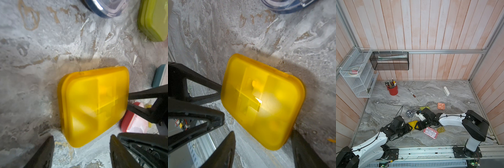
**Question:** Is 60 mm more than the distance from the fingertips to the yellow pillbox at (263, 101)? Return JSON.
**Answer:** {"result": true}

